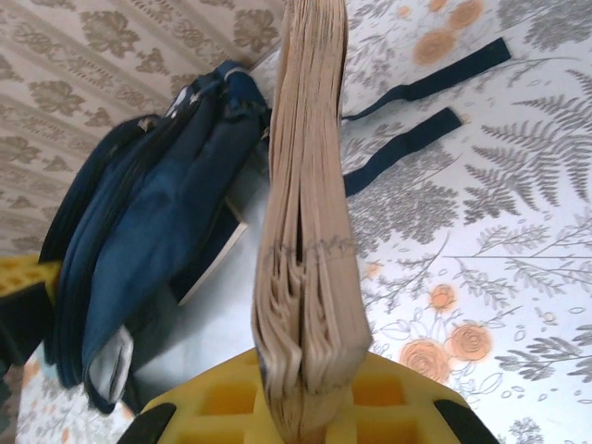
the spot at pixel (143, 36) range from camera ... 490 mm
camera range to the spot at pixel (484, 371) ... 262 mm
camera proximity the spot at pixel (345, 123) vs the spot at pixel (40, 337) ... The spot at pixel (40, 337)
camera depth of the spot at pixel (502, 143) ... 299 mm
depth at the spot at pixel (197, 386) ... 69 mm
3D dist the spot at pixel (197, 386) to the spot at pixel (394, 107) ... 357 mm
